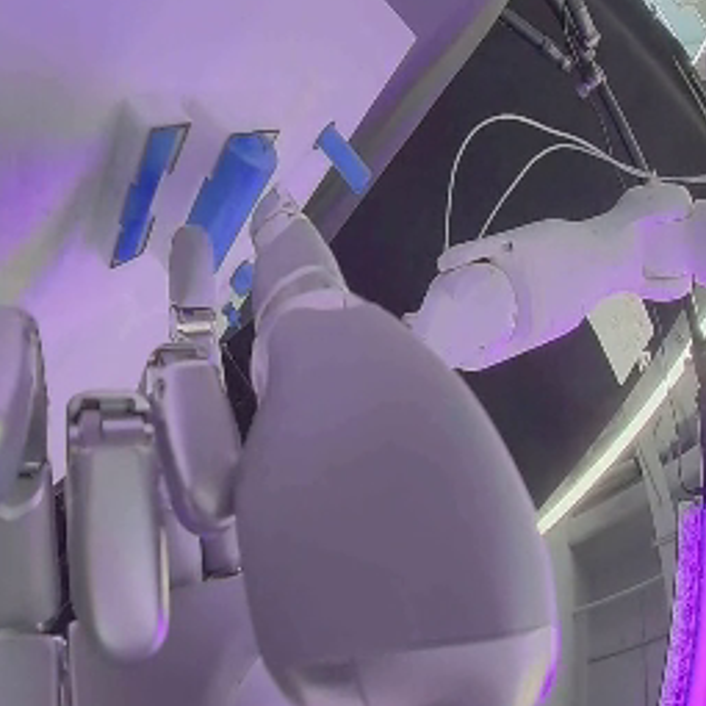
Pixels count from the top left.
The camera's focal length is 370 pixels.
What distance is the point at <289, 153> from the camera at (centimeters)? about 22.5 centimeters
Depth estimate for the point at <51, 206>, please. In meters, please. about 0.084 meters
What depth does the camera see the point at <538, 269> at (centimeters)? about 39.1 centimeters
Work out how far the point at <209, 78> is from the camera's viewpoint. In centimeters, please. about 11.1 centimeters
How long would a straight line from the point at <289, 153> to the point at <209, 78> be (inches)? about 4.6 inches
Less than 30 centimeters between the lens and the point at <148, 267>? yes
